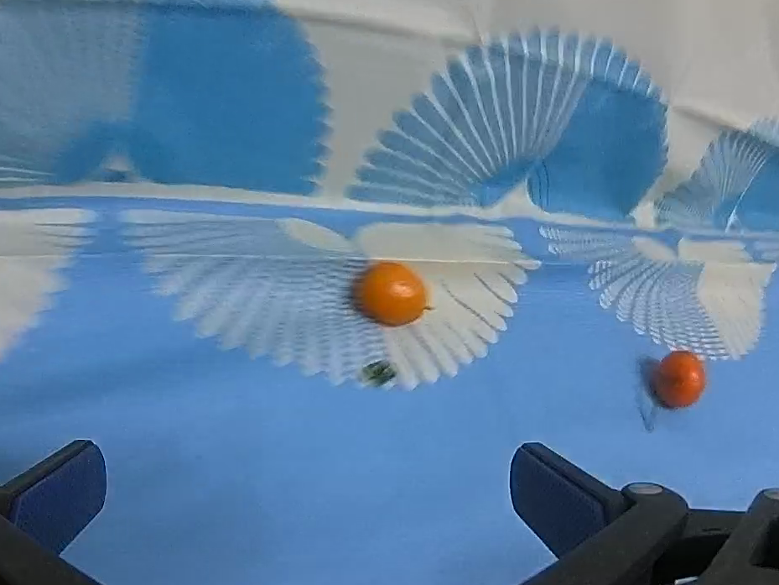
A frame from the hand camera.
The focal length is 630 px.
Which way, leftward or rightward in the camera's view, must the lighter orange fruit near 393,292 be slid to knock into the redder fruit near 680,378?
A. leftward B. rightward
B.
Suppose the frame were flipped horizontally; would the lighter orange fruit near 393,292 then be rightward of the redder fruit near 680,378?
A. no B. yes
B.
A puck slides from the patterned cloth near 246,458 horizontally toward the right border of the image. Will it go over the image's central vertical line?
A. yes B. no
A.
